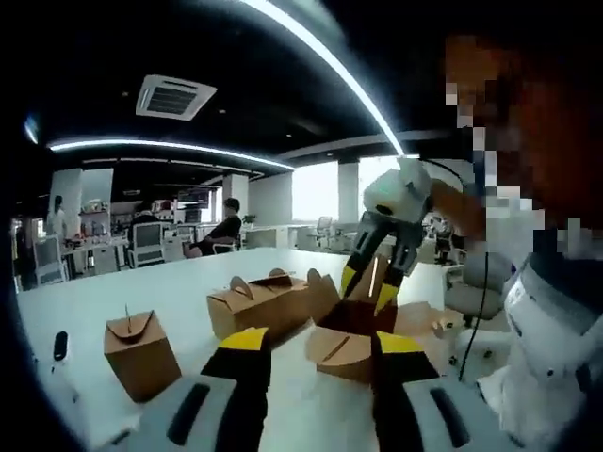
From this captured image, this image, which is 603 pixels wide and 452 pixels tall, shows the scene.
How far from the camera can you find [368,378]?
0.212 metres

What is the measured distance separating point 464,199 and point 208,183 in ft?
21.787

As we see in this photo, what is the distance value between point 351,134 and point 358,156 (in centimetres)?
104.1

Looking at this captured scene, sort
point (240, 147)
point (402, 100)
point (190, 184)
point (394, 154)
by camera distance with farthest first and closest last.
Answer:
point (190, 184) > point (394, 154) > point (240, 147) > point (402, 100)

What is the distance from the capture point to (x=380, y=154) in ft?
14.334

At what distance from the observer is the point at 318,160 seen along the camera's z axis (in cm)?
499.5

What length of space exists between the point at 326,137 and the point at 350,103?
55.49 inches

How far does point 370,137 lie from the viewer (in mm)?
3708

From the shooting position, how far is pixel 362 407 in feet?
0.557

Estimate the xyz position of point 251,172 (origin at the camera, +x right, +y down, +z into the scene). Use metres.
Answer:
(-1.945, -2.082, 5.529)

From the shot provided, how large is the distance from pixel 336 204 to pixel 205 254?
3464 millimetres

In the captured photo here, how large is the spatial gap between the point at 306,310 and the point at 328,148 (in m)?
4.361

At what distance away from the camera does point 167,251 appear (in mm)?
2305

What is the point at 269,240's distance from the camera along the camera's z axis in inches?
162.61

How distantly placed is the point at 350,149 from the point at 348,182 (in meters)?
0.837

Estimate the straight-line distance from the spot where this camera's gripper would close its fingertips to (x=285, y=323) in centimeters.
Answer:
24.6

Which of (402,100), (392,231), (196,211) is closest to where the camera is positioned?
(392,231)

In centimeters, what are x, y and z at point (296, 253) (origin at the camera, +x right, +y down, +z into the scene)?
(-11.1, 6.8, 114.0)

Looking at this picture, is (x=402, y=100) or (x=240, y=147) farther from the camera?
(x=240, y=147)

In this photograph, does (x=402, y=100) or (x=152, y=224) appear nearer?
(x=152, y=224)

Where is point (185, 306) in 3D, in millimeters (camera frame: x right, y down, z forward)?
(-333, 164, 410)

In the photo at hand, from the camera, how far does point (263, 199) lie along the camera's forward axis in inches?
226.23

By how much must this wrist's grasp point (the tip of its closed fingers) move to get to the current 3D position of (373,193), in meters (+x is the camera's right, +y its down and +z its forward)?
(0.070, -0.107, 0.096)

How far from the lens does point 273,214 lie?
5656mm

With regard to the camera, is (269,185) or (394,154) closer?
(394,154)

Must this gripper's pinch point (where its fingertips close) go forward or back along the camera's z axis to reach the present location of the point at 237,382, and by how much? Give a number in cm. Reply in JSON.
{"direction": "back", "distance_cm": 7.0}

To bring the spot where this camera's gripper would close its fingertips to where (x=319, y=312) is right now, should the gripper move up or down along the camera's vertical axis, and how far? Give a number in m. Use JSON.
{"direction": "down", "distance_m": 0.044}
